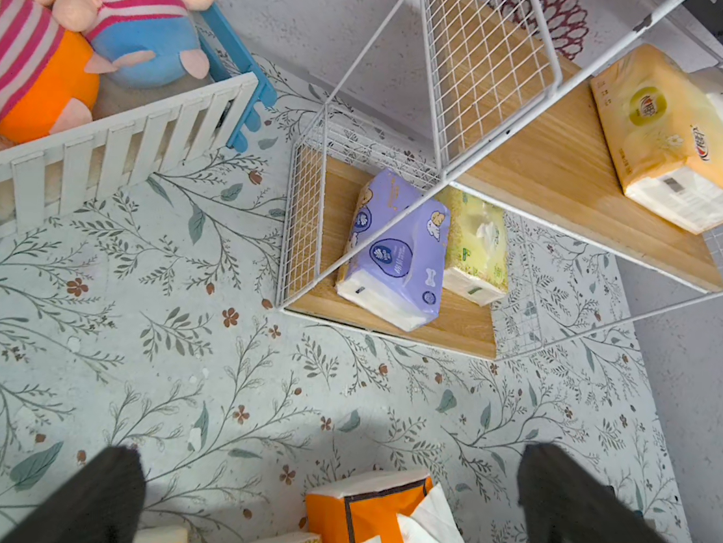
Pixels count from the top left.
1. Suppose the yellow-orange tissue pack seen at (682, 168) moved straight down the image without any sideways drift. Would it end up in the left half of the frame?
No
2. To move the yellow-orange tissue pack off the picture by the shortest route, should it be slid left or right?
Right
